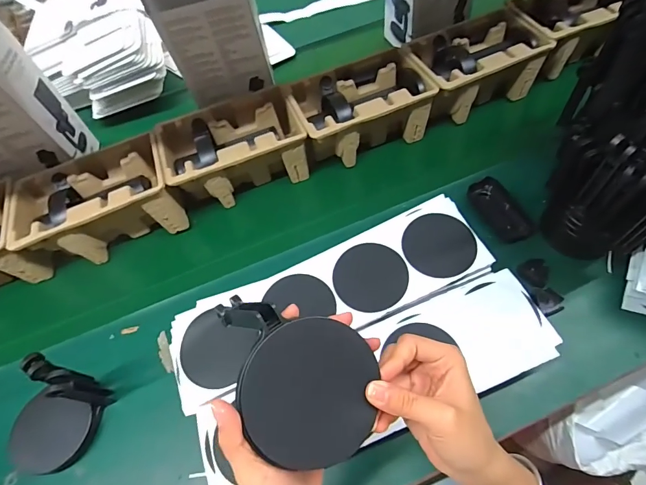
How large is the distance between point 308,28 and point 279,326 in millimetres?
865

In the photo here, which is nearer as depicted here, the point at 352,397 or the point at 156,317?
the point at 352,397

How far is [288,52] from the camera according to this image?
2.827 ft

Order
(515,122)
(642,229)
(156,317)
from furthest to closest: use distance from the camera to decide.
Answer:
(515,122) → (156,317) → (642,229)

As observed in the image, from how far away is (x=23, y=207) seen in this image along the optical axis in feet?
1.952

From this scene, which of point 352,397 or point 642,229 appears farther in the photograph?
point 642,229

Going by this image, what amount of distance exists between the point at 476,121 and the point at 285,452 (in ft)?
2.276

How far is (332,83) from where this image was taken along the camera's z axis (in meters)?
0.632

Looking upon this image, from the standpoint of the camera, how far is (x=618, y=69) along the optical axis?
36.1cm

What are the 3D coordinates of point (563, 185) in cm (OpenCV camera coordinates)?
(29.9, -7.0, 45.0)

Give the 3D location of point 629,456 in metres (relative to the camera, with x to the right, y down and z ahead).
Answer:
(0.512, 0.358, 0.599)

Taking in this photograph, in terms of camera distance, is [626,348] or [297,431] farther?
[626,348]

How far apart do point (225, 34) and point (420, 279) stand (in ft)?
1.675

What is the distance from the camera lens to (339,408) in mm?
260

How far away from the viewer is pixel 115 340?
21.62 inches

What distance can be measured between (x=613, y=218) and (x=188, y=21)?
0.667m

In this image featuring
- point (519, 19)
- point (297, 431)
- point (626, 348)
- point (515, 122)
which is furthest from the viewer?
point (515, 122)

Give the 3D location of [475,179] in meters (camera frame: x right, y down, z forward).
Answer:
(0.238, -0.097, 0.572)

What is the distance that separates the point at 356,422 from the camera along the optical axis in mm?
260

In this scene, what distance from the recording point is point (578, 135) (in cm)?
42.8

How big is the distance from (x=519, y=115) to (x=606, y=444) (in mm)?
646

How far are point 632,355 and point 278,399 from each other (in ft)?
1.507

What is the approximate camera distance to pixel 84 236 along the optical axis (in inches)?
22.89
